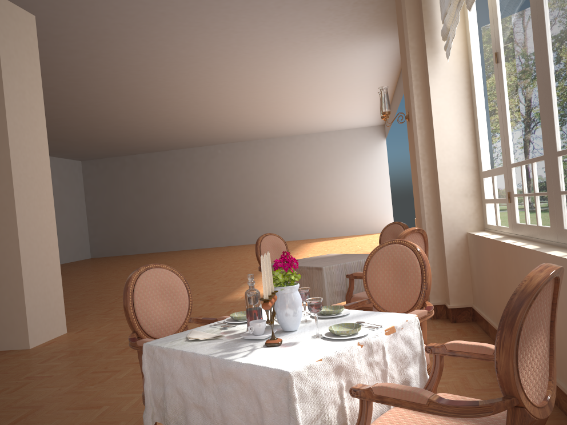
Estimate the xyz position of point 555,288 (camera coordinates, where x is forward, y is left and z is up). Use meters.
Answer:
(1.45, -0.78, -0.22)

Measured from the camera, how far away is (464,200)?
14.7ft

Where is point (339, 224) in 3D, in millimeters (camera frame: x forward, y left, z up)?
(19191, -2108, -466)

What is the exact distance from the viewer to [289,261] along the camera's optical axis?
1914 mm

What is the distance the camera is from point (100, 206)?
20632mm

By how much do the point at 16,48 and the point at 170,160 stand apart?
14893mm

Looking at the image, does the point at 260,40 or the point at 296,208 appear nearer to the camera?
the point at 260,40

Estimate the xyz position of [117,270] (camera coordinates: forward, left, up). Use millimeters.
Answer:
(13531, 4448, -1554)

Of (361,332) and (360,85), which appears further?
(360,85)

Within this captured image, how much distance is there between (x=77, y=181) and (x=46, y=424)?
1874cm

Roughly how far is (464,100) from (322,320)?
3150 millimetres

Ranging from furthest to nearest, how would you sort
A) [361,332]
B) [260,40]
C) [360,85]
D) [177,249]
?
[177,249], [360,85], [260,40], [361,332]

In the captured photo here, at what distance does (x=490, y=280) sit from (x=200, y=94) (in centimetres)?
916

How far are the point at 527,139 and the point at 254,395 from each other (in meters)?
2.50

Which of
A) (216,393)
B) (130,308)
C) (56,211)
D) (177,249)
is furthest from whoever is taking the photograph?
(177,249)

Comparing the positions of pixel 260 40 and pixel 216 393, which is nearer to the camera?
pixel 216 393

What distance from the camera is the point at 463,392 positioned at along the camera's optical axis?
115 inches

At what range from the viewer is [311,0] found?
23.0 ft

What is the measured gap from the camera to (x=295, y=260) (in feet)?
6.30

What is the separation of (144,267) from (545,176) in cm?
230

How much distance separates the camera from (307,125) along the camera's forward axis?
17337mm

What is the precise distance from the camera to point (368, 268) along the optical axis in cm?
275

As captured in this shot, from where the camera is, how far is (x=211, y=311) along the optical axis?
20.4ft
